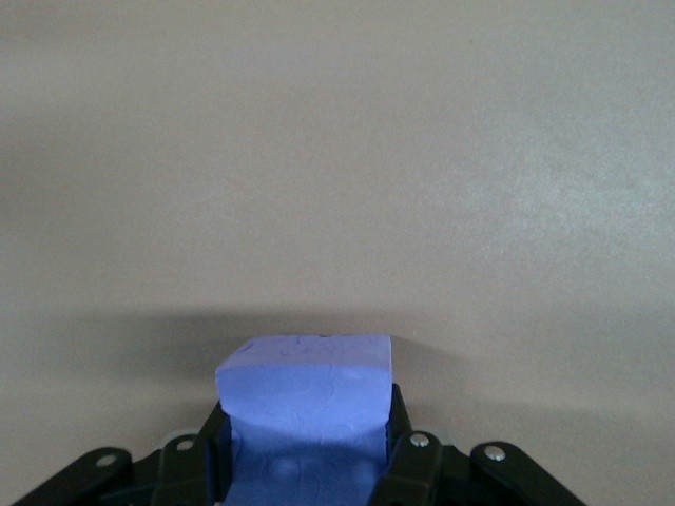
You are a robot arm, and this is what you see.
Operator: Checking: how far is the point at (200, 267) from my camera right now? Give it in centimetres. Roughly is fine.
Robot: 20 centimetres.
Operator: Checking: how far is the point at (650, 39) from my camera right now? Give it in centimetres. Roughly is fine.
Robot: 17 centimetres.
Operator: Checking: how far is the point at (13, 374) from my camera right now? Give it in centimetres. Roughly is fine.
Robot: 21 centimetres.
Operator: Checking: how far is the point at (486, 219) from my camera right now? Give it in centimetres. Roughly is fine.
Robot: 18 centimetres.
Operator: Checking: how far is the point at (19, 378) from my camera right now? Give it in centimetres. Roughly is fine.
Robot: 21 centimetres.
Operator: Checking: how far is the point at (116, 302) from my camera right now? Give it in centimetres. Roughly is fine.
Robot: 20 centimetres.
